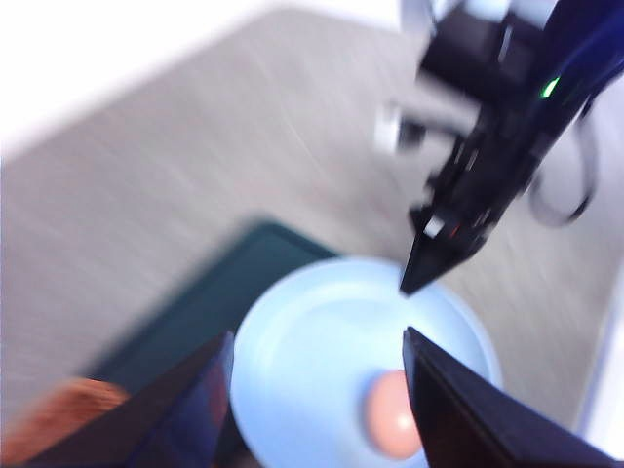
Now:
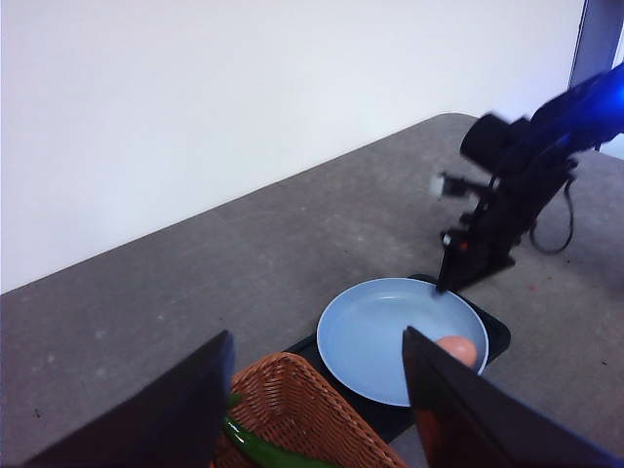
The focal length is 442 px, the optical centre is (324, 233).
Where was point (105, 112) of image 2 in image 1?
out of view
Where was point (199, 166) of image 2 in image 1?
out of view
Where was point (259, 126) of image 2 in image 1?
[9, 40]
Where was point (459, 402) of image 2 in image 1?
on the gripper
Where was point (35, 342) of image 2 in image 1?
out of view
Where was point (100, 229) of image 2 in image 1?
out of view
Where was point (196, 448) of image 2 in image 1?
on the gripper
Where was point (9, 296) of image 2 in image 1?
out of view
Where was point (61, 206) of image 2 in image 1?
out of view
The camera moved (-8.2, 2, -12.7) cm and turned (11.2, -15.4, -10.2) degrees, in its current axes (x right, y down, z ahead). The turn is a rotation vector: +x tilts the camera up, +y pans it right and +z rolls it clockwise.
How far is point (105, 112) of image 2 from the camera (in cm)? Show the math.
Match in image 1: out of view, so can't triangulate
Estimated depth ≈ 68.4 cm
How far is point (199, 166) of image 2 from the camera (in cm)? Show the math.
Match in image 1: out of view, so can't triangulate
Estimated depth ≈ 82.0 cm
